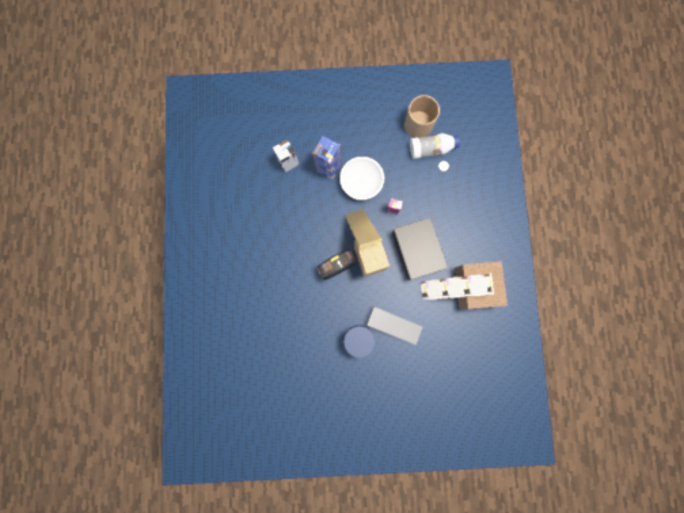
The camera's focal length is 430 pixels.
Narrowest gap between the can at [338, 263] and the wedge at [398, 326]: 4.1 inches
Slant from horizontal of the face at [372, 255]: 0 deg
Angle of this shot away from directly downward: 6 deg
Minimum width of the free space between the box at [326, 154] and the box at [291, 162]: 1.9 inches
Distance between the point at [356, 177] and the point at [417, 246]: 8.9 inches
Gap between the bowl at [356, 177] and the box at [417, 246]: 3.5 inches
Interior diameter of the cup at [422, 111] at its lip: 2.5 inches
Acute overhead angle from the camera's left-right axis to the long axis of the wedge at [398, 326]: 22 deg
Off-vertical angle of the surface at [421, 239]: 90 deg
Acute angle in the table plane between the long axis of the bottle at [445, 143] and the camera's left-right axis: 9 deg
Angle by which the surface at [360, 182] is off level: 1 deg
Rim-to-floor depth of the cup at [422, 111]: 3.0 inches
